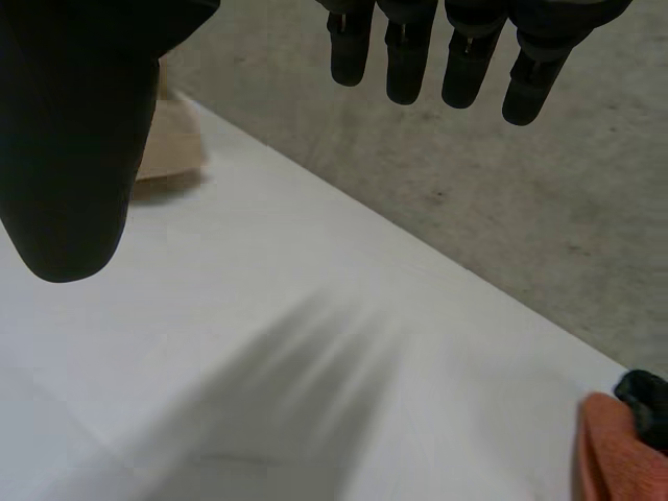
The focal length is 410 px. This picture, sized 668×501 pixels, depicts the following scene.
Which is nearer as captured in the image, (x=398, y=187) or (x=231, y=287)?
(x=231, y=287)

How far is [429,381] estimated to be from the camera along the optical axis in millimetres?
329

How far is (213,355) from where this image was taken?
0.264 meters

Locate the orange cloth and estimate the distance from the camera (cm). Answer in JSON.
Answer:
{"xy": [616, 450], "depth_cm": 28.4}

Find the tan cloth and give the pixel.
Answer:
(168, 146)

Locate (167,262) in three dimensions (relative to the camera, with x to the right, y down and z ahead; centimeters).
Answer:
(-12.9, 1.2, 32.5)

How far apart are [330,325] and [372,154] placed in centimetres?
36.5

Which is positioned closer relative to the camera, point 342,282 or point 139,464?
point 139,464

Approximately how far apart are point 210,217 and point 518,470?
0.336 meters

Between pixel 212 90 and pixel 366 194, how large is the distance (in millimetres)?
339

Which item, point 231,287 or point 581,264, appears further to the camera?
point 581,264

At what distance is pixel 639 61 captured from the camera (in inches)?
18.23

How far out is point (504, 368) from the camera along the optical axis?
0.399 metres

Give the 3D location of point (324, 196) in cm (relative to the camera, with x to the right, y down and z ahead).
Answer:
(-0.9, -7.1, 58.6)

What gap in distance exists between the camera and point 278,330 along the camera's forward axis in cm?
30.9

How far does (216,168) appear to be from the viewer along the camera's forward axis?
0.519m

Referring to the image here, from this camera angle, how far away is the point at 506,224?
1.899 feet

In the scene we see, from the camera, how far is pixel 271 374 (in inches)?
10.63

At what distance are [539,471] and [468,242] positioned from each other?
360 mm
